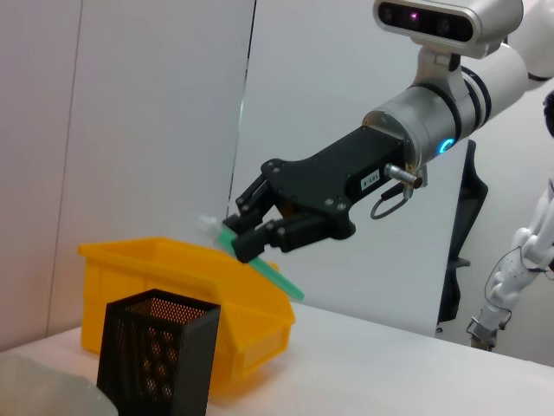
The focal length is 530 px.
Of the two, the spot at [452, 180] and the spot at [547, 285], which one is farther back?
A: the spot at [452, 180]
B: the spot at [547, 285]
B: the spot at [547, 285]
Find the depth of the pen holder located at [157, 355].
A: 41.6 centimetres
B: 70.1 centimetres
A: 41.6 centimetres
Find which of the spot at [519, 127] and the spot at [429, 170] lies farther from the camera.
A: the spot at [519, 127]
B: the spot at [429, 170]
A: the spot at [519, 127]
Would the spot at [26, 263] be more than 28 centimetres from the camera in this shot?
A: Yes
B: No
A: Yes
please estimate depth for the spot at [74, 112]
A: 62.6 centimetres
B: 128.8 centimetres
A: 62.6 centimetres
The spot at [519, 127] is how far from the pen holder located at [157, 355]?
A: 383.7 centimetres
B: 104.9 centimetres
C: 249.0 centimetres
D: 161.6 centimetres
C: 249.0 centimetres
Find the depth of the spot at [169, 300].
A: 74.1 centimetres
B: 49.0 centimetres
B: 49.0 centimetres
